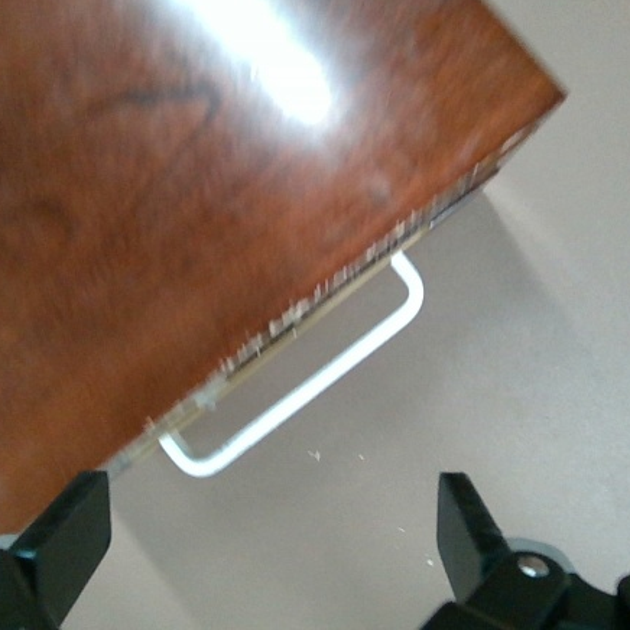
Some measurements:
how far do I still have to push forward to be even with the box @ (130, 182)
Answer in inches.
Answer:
3.8 inches.
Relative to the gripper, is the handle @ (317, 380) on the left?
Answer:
No.
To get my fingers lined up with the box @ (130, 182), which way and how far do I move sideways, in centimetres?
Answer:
7.0 centimetres to the left.
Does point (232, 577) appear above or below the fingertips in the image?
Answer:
Below.
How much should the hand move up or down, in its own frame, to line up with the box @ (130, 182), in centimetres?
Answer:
10.2 centimetres up.
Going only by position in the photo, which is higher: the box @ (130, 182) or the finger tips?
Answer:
The box @ (130, 182).
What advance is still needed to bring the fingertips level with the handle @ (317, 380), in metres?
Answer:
0.136 metres.
